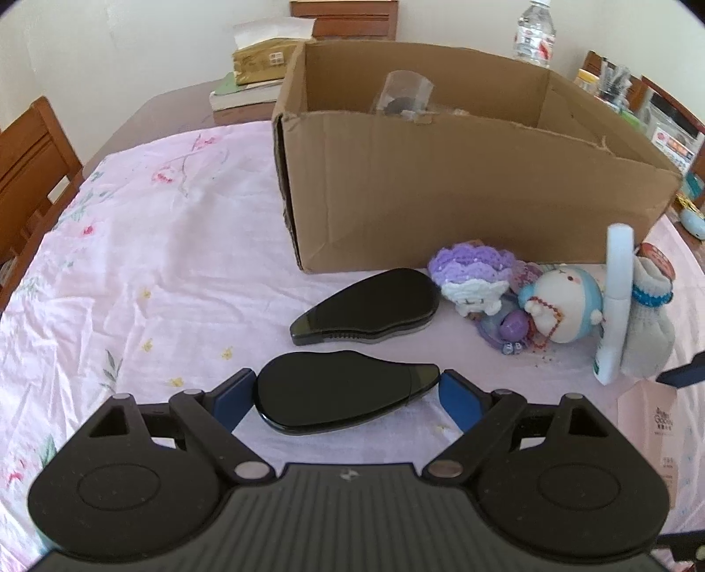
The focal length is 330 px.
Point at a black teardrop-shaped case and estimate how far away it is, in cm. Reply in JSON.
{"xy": [348, 396], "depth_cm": 14.0}
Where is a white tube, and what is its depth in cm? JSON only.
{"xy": [617, 304], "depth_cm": 13.5}
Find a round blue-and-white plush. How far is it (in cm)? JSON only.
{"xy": [564, 308], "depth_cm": 14.8}
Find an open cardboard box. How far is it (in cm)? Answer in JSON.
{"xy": [441, 198], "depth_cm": 15.9}
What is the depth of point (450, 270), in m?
0.172
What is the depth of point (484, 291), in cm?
16.6
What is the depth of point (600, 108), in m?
0.207
